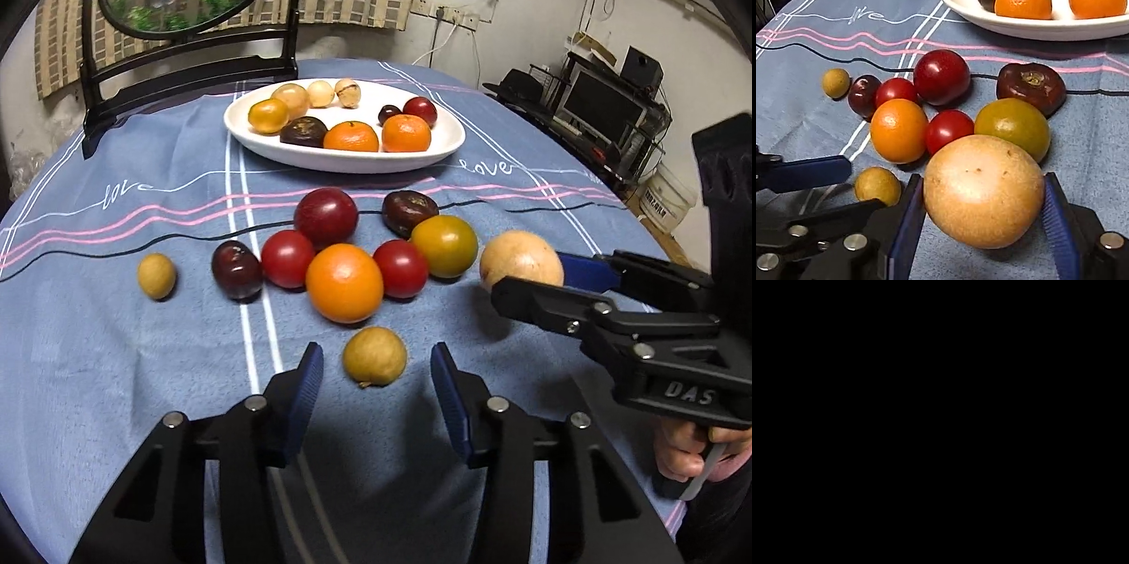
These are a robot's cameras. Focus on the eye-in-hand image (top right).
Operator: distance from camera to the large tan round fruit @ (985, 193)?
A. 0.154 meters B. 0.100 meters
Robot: B
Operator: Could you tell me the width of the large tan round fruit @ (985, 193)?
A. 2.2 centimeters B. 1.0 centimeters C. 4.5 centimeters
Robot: C
